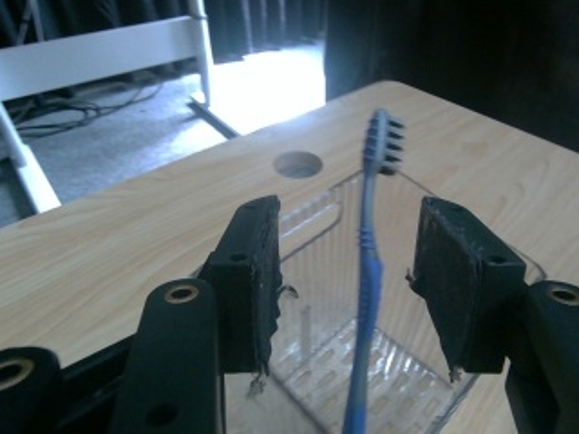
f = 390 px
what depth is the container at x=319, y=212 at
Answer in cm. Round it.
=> Approximately 18 centimeters.
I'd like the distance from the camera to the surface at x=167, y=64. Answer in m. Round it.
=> Approximately 2.19 meters.
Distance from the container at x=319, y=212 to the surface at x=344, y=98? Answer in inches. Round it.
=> Approximately 15 inches.
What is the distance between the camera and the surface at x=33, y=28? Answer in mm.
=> Approximately 1574 millimeters.
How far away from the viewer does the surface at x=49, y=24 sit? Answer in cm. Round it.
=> Approximately 164 centimeters.
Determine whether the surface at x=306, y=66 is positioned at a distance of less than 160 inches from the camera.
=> Yep.
